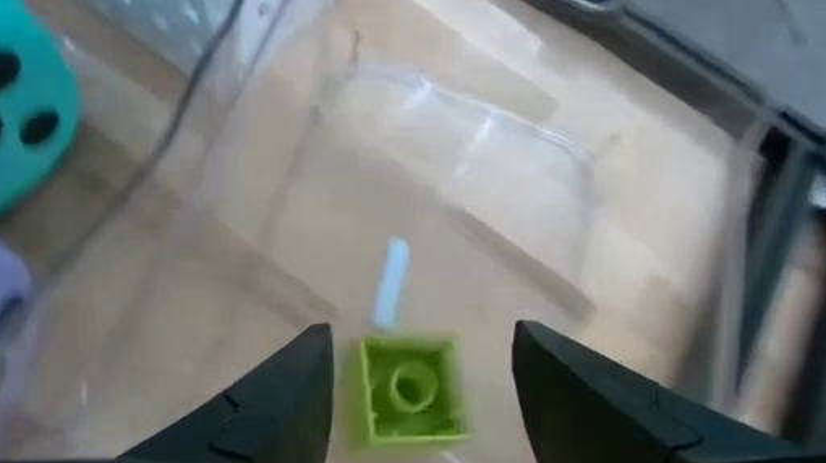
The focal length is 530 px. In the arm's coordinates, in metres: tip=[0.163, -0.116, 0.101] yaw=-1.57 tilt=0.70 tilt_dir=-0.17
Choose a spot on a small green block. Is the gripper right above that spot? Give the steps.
Small green block: pixel (412, 389)
Where the gripper would land: (378, 393)
Offset right in the image ≈ 0.013 m
Offset up in the image ≈ 0.002 m
Image right, in the arm's axes = (cos(yaw), sin(yaw)) = (cos(-1.57), sin(-1.57)) = (0.001, -1.000)
Image up, in the arm's axes = (-sin(yaw), cos(yaw)) = (1.000, 0.001)
Move = offset right * image right + offset up * image up = 0.013 * (0.001, -1.000) + 0.002 * (1.000, 0.001) = (0.002, -0.013) m
New position = tip + move = (0.163, -0.116) + (0.002, -0.013) = (0.165, -0.129) m
Distance to move = sqrt(0.002^2 + (-0.013)^2) = 0.013 m
Lined up (within 0.02 m)? 0.013 < 0.02, so yes
